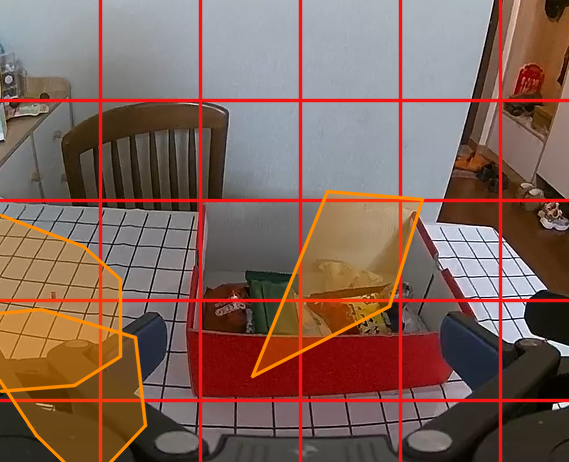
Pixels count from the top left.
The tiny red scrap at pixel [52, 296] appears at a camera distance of 0.499 m.
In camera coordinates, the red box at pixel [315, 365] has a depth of 0.388 m.
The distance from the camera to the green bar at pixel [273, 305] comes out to 0.442 m.
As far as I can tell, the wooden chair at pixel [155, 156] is 1.106 m from the camera.
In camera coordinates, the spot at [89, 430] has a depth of 0.060 m.
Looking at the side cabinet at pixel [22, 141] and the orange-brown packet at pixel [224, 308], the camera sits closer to the orange-brown packet.
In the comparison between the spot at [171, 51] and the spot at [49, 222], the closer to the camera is the spot at [49, 222].
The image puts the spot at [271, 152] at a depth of 1.345 m.
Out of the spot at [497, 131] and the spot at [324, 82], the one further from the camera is the spot at [497, 131].
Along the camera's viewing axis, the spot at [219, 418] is 0.398 m out.
